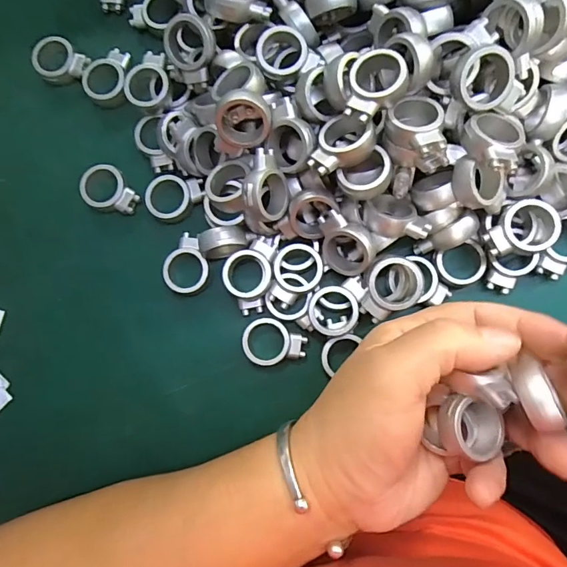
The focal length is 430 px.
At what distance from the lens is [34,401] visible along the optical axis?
254 mm

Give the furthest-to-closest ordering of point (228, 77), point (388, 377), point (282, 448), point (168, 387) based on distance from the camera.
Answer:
point (168, 387)
point (228, 77)
point (282, 448)
point (388, 377)

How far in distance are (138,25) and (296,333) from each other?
0.207 m

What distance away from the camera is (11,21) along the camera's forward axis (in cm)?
27.1

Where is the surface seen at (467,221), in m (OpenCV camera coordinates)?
(0.093, -0.031, 0.217)

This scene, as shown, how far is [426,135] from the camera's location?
0.631 ft

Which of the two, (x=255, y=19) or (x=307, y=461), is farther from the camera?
(x=255, y=19)

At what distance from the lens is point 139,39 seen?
10.32 inches

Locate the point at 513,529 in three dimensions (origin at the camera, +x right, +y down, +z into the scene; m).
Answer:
(0.159, 0.170, 0.298)

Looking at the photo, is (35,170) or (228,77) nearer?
(228,77)

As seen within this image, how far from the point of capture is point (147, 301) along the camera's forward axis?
9.82 inches

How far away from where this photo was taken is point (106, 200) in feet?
0.809

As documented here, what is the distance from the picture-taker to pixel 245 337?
23.3cm

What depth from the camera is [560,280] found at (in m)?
0.227

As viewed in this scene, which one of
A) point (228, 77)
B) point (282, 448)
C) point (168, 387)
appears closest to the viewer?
point (282, 448)

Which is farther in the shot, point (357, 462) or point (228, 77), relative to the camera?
point (228, 77)

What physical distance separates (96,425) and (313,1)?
0.841 ft

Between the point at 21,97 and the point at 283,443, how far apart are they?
255mm

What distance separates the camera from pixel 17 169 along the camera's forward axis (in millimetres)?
261

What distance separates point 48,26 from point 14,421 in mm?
242

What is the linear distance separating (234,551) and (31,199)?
22.2cm

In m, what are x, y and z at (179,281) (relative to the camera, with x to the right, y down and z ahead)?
(-0.058, -0.001, 0.241)

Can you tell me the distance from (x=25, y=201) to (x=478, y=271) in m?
0.262
